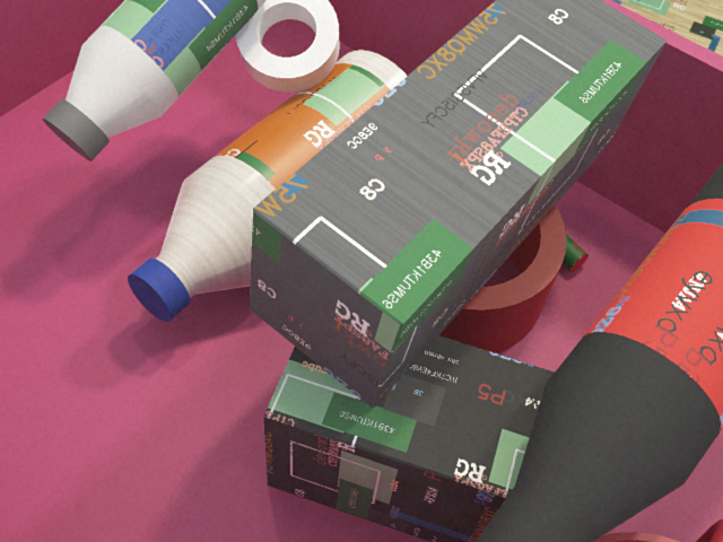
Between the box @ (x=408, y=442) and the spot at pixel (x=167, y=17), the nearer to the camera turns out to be the box @ (x=408, y=442).
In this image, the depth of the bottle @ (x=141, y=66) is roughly 0.414 m.
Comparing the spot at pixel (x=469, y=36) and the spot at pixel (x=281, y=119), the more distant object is the spot at pixel (x=281, y=119).
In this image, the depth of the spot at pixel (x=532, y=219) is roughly 0.398 m.
